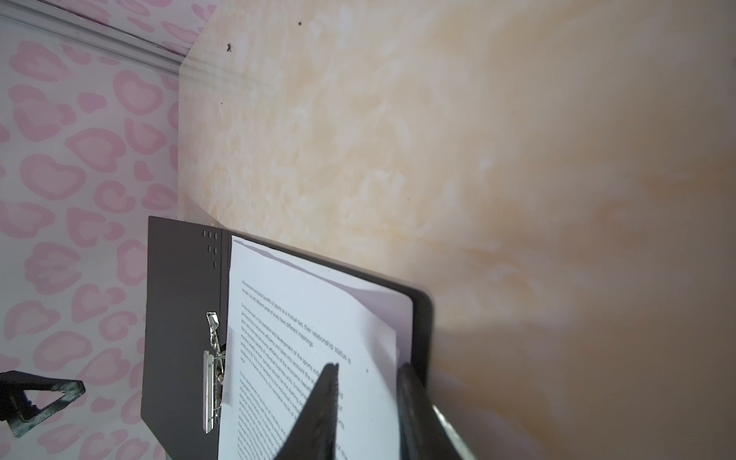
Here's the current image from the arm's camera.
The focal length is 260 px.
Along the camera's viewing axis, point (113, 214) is 497 mm out.
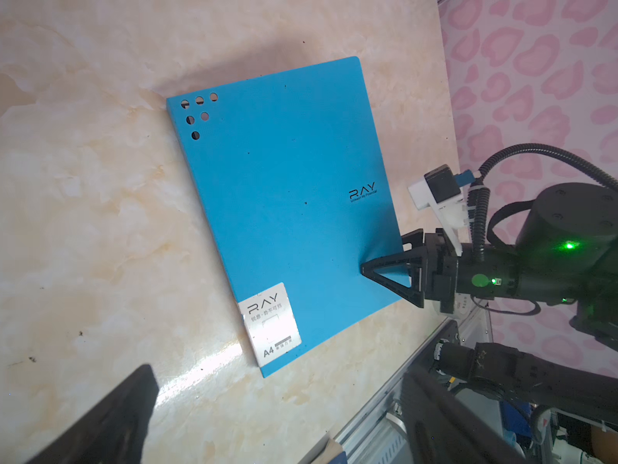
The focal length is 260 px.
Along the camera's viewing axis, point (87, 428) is 59 mm out.
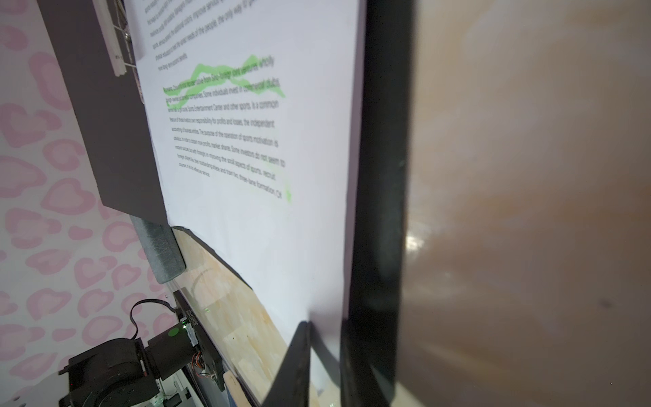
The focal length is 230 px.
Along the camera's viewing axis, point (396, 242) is 67 mm out.
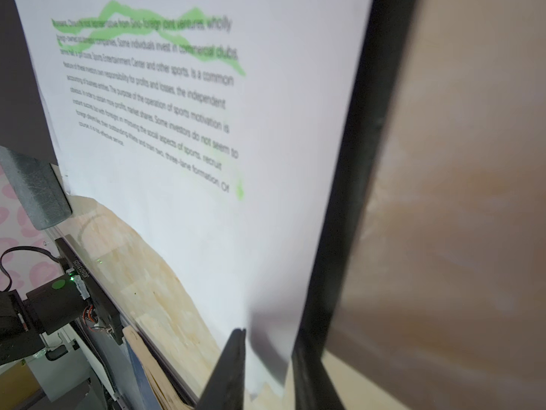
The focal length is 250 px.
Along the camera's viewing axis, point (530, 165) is 45 mm out.
